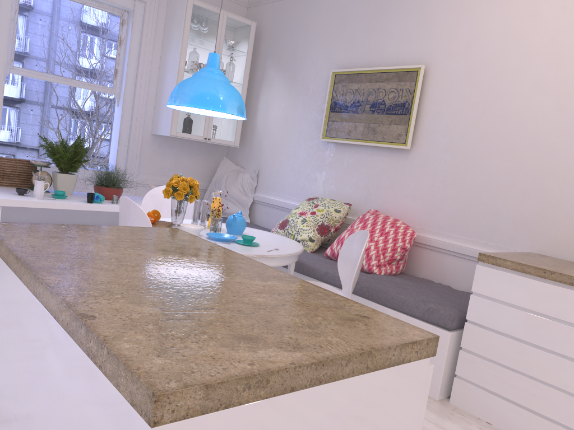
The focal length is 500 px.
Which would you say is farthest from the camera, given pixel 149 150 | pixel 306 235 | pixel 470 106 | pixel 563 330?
pixel 149 150

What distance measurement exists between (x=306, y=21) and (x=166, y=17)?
139 centimetres

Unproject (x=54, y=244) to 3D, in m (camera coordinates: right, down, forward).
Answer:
(-0.63, 0.08, 1.34)

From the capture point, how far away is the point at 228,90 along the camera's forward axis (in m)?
3.27

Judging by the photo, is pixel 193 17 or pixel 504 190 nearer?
pixel 504 190

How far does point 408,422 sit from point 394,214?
9.70ft

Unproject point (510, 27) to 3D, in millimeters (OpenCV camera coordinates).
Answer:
(1470, -1234, 3272)

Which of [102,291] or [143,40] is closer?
[102,291]

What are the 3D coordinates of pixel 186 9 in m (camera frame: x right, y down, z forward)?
(-0.94, -1.92, 4.65)

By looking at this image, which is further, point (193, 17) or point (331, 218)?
point (193, 17)

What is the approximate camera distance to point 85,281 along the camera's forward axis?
41.4 inches

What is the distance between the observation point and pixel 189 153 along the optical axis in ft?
17.6

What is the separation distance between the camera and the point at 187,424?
0.67 meters

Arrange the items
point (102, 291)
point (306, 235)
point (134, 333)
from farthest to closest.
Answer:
1. point (306, 235)
2. point (102, 291)
3. point (134, 333)

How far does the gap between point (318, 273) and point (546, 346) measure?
4.87ft

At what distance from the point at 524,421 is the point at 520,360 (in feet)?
0.95

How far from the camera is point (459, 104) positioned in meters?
3.52

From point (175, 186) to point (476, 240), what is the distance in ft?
6.72

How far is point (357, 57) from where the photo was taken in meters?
4.27

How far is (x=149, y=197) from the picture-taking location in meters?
3.89

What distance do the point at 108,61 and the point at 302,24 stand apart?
191cm

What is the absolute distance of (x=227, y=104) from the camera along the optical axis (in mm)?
3239

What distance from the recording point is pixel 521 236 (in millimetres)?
3154
